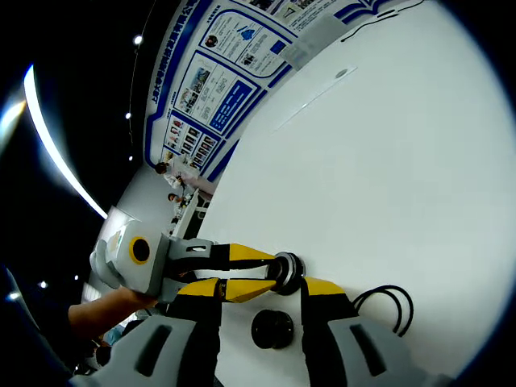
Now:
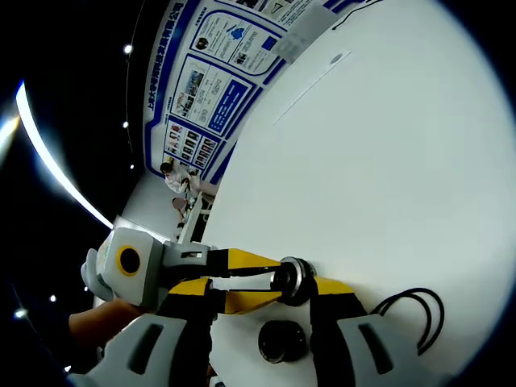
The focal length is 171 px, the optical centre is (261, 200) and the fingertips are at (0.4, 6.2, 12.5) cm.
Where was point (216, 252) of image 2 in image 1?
[219, 247]
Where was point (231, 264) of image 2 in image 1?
[232, 257]
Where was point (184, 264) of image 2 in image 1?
[189, 257]
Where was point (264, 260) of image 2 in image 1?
[261, 253]
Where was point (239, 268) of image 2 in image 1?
[239, 260]
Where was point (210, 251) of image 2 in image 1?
[213, 246]
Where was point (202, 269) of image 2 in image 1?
[206, 262]
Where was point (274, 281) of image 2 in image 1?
[268, 272]
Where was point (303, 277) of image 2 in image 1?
[294, 269]
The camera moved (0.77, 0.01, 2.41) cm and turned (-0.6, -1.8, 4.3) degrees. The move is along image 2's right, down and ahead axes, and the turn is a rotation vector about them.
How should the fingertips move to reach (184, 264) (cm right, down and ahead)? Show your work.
Match in image 1: (189, 257)
Lens distortion: too large to triangulate
Estimated depth ≈ 14.7 cm
Right of the camera ≈ -7.6 cm
Down from the camera ≈ 6.3 cm
From the fingertips = (right, down, depth) - fingertips = (-7.6, 6.3, 14.7) - (0.4, 6.2, 12.5) = (-8.0, 0.1, 2.2) cm
Between the fingers? no
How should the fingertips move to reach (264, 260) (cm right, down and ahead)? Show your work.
Match in image 1: (261, 253)
Lens distortion: small
With the camera's turn undone = (261, 253) rotated by (0.6, 1.8, -4.3) degrees = (270, 251)
Parallax in y = 251 - 260 = -9 px, too small to triangulate
Estimated depth ≈ 14.2 cm
Right of the camera ≈ 0.3 cm
Down from the camera ≈ 5.2 cm
From the fingertips = (right, down, depth) - fingertips = (0.3, 5.2, 14.2) - (0.4, 6.2, 12.5) = (-0.1, -1.0, 1.7) cm
Between the fingers? no
